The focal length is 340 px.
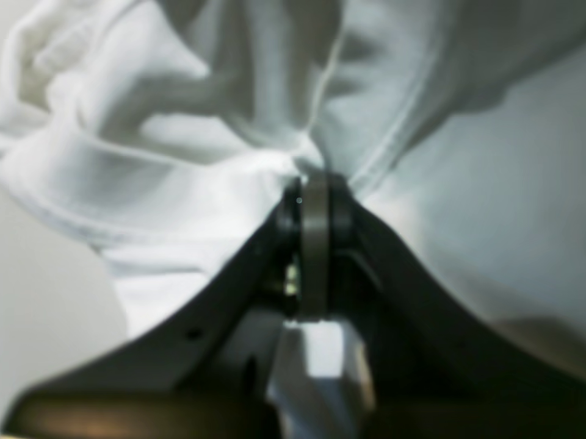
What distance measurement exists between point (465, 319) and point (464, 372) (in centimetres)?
1.3

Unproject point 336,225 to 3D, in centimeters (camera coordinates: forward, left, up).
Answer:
(9.1, -1.2, -0.2)

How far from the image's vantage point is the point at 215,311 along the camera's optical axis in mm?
66

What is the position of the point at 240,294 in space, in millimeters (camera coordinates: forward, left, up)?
(70, 11, -15)

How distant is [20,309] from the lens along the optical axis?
5.75 inches

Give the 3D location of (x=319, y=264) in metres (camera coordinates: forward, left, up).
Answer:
(0.092, -0.008, -0.012)

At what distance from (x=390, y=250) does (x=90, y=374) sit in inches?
2.46

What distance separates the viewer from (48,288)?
5.75 inches

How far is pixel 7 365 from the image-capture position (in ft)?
0.49

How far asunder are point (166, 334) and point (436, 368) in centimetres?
4.6

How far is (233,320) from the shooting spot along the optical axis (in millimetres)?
64

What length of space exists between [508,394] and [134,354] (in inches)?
2.22

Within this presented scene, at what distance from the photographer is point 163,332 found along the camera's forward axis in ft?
0.20

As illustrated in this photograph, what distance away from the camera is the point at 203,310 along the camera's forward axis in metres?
0.07

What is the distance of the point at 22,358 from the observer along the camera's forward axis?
0.487ft

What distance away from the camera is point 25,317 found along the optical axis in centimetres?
14.7

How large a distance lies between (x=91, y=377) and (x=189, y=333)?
15 millimetres
